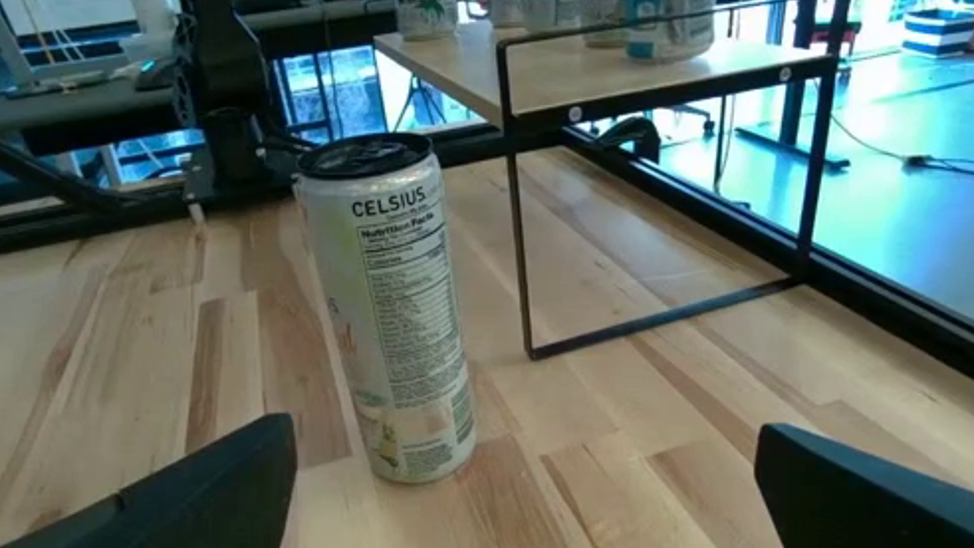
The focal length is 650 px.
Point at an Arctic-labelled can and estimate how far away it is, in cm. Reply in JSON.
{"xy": [369, 185], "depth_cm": 23.4}
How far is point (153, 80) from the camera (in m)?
1.037
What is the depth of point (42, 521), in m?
0.319
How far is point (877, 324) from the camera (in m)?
0.388
